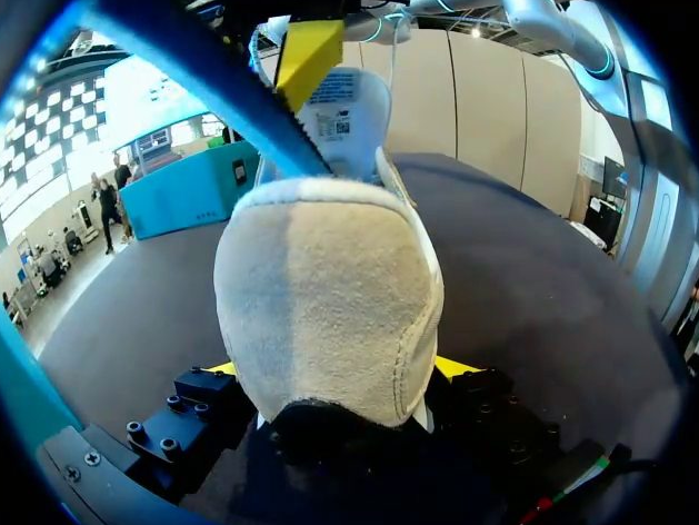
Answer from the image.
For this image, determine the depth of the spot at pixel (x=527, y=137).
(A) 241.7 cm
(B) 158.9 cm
B
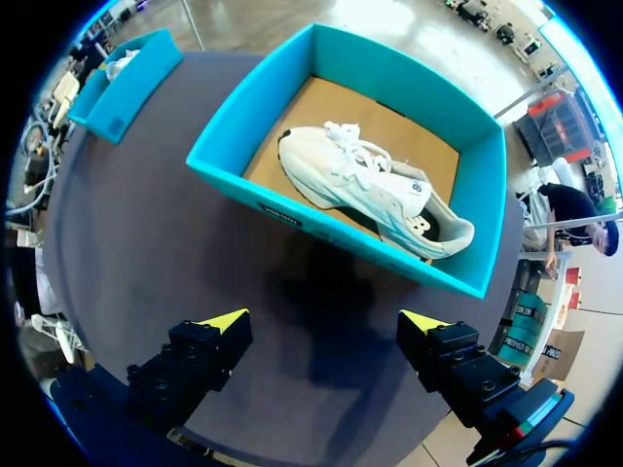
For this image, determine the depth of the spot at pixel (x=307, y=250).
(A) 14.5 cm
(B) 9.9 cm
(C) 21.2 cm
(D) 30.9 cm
D
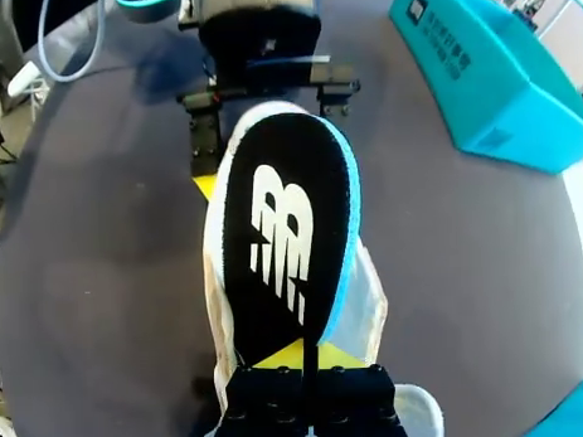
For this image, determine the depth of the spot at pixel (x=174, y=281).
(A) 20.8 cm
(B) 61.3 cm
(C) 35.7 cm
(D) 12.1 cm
A
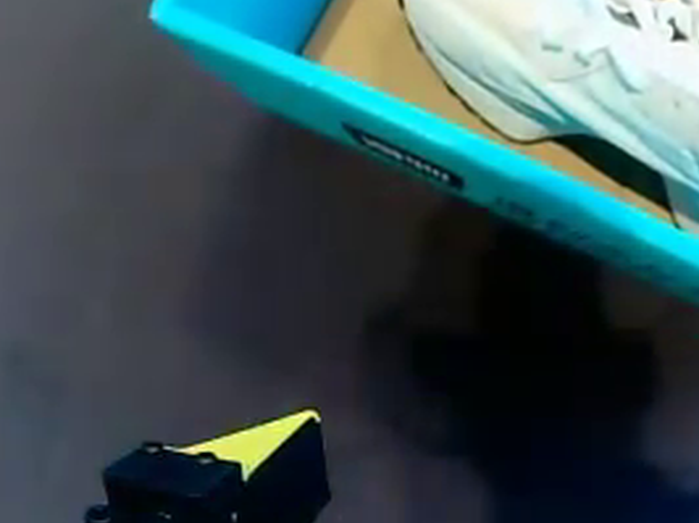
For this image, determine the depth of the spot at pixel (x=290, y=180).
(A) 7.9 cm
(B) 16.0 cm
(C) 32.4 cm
C
